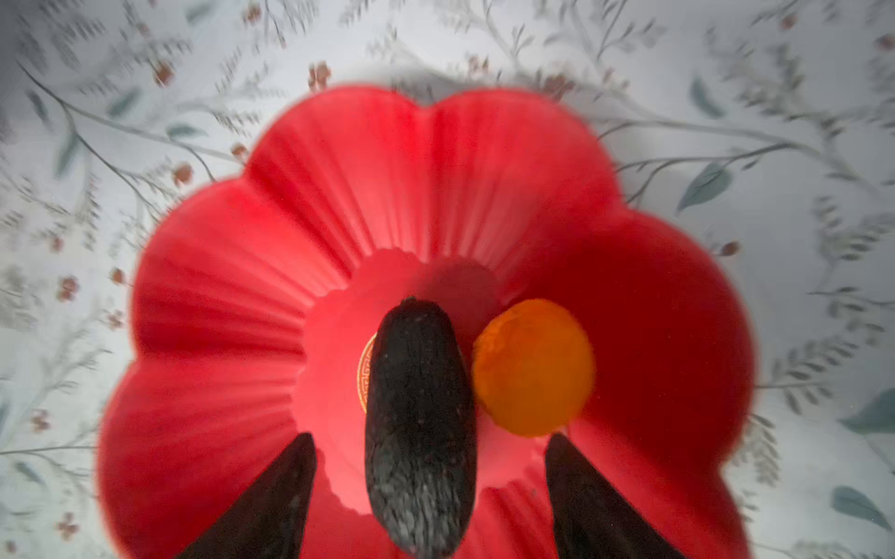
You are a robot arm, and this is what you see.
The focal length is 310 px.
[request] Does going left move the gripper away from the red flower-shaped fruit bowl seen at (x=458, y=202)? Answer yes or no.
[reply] Yes
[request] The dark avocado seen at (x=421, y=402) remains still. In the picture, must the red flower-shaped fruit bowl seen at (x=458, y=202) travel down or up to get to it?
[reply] Down
